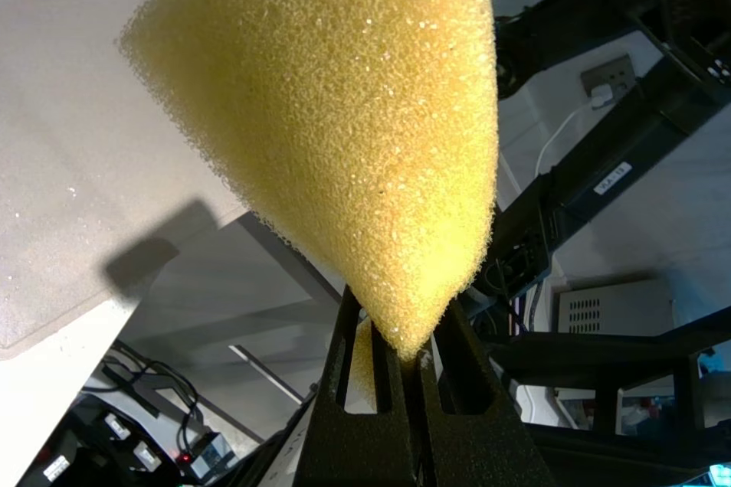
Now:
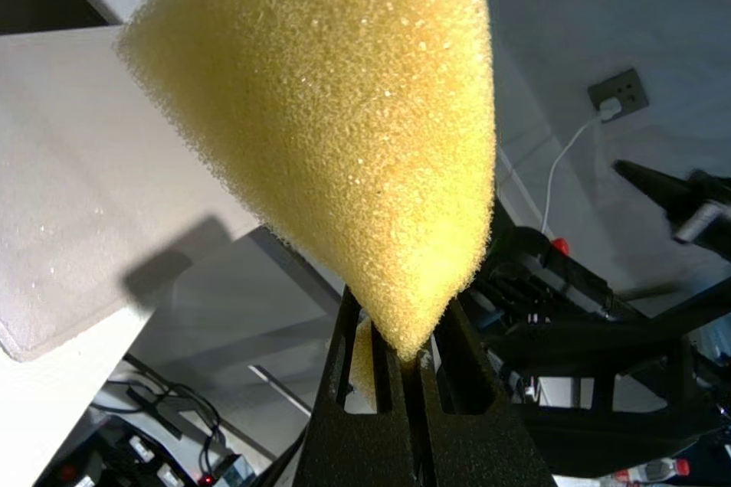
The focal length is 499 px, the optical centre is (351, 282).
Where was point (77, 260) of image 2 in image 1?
[57, 250]
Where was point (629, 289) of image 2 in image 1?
[605, 274]
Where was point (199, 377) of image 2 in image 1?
[177, 354]
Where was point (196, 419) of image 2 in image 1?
[173, 397]
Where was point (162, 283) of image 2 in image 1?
[147, 274]
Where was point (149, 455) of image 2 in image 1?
[125, 433]
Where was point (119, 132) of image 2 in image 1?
[101, 110]
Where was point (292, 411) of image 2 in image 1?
[272, 390]
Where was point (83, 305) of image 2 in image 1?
[64, 298]
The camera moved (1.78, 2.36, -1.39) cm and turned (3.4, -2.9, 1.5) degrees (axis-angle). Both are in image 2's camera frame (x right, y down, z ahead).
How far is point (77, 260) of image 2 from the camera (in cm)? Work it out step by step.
In image 1: (57, 250)
Lens distortion: small
Corrected for the turn = (57, 250) rotated by (-3.4, 2.9, -1.5) degrees = (90, 287)
Shift in y = 287 - 260 = 27 px
Pixels from centre = 287 - 282 = 5 px
Depth = (focal length * move down - pixels from centre * move ahead) / shift = (499 * 2.36 - 5 * (-1.39)) / 27 = (1177.64 - (-6.95)) / 27 = 1184.59 / 27 = 43.9 cm
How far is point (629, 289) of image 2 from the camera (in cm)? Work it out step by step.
In image 1: (605, 274)
Lens distortion: small
Corrected for the turn = (605, 274) rotated by (-3.4, 2.9, -1.5) degrees = (638, 297)
Shift in x = 638 - 629 = 9 px, too small to triangulate
Estimated depth ≈ 129.2 cm
